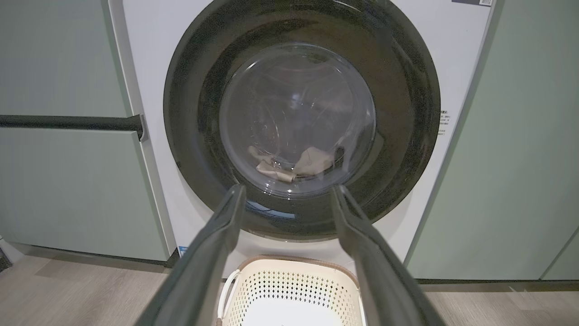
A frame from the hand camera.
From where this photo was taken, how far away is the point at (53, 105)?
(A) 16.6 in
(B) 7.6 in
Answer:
A
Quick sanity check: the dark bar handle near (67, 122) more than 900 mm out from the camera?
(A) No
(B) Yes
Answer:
A
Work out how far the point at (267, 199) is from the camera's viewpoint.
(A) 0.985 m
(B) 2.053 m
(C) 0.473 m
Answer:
C
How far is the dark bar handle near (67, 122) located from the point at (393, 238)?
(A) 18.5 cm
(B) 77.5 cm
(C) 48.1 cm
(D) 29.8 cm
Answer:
B
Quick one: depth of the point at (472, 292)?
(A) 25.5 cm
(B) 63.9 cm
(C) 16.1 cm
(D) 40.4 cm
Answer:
B
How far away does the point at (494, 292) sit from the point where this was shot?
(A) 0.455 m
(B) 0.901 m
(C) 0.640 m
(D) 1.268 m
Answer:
C
